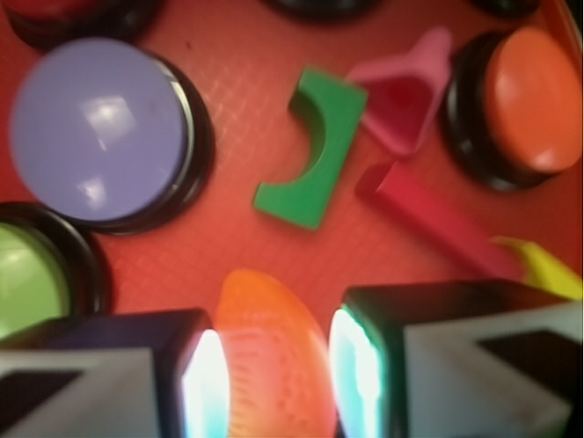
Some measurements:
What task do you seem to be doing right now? I seem to be reaching for or picking up the orange object between my gripper fingers.
the depth at the orange button seen at [533, 99]? 12.9 cm, roughly.
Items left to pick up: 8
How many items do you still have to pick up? 8 items
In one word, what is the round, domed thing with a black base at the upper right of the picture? Button
Please determine whether the spot at pixel [566, 129] is closer to the camera than the spot at pixel [75, 124]. no
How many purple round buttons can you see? I can see one purple round button.
